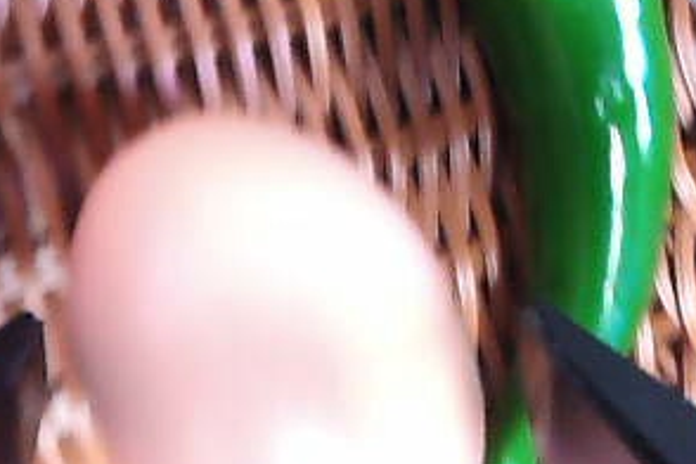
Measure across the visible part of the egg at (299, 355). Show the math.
Actual size: about 4.3 cm
Endpoints: (108, 445), (451, 285)
Apparent size = sqrt((451 - 108)^2 + (445 - 285)^2) = 378 px
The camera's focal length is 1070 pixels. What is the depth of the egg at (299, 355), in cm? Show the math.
Distance = focal length * actual size / apparent size = 1070 * 4.3 / 378 = 12.2 cm
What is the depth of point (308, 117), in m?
0.152
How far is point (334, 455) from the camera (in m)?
0.113
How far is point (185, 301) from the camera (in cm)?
11.5
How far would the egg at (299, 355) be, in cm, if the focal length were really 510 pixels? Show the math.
Distance = focal length * actual size / apparent size = 510 * 4.3 / 378 = 5.8 cm
